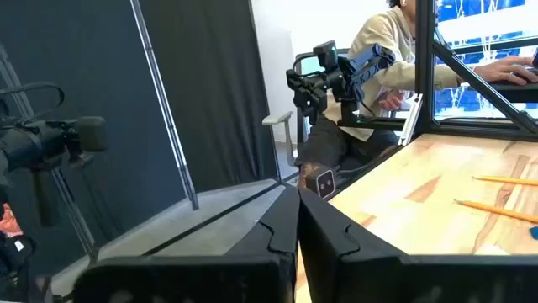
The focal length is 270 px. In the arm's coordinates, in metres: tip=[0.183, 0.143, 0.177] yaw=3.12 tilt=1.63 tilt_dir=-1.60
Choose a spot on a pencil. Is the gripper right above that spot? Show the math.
Pencil: pixel (499, 210)
Spot straight below the gripper: below the image
Error right in the image ≈ 0.283 m
Error up in the image ≈ 0.238 m
Image right, in the arm's axes = (cos(yaw), sin(yaw)) = (cos(3.12), sin(3.12)) = (-1.000, 0.022)
Image up, in the arm's axes = (-sin(yaw), cos(yaw)) = (-0.022, -1.000)
Move = error right * image right + error up * image up = 0.283 * (-1.000, 0.022) + 0.238 * (-0.022, -1.000) = (-0.288, -0.232) m
Target = tip + move = (0.183, 0.143) + (-0.288, -0.232) = (-0.105, -0.089) m
Distance to move = sqrt((-0.288)^2 + (-0.232)^2) = 0.370 m
Lined up (within 0.02 m)? 0.370 >= 0.02, so no
